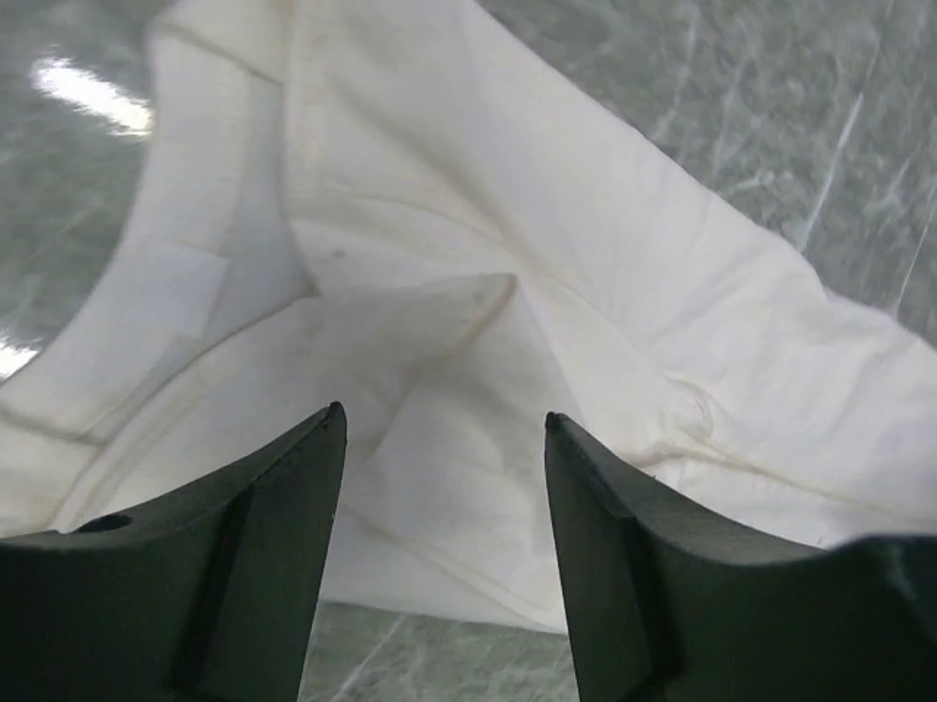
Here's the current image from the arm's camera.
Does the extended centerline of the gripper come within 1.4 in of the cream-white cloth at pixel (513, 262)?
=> nope
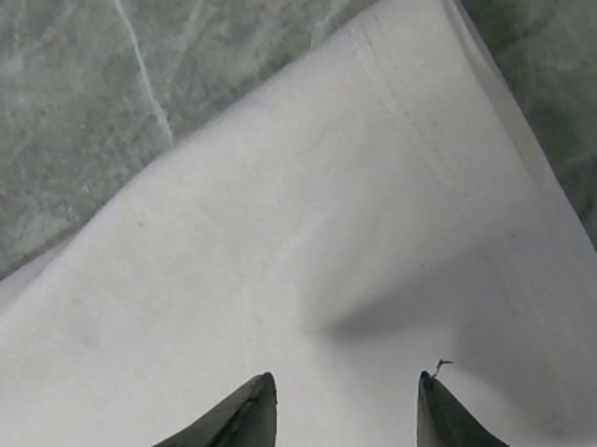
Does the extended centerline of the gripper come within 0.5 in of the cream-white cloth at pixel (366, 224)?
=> nope
